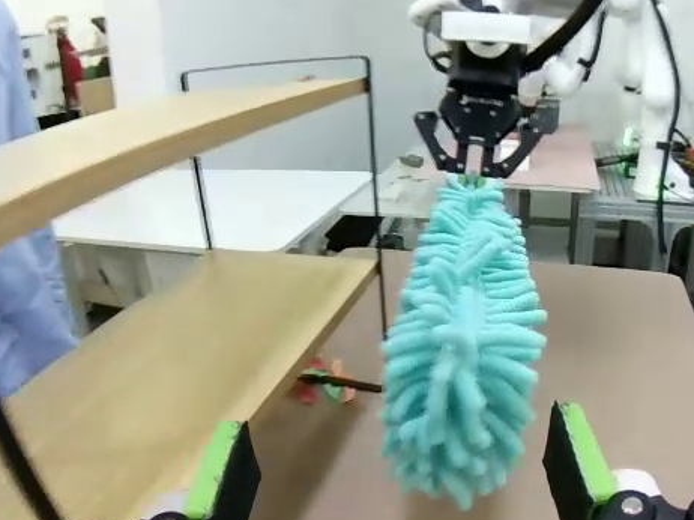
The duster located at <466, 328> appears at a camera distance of 220 mm.
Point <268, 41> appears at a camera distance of 2338 mm.
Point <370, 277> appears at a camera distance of 519 mm.
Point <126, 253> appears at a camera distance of 1997 mm.
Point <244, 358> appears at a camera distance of 395 mm.
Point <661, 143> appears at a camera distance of 1516 mm.
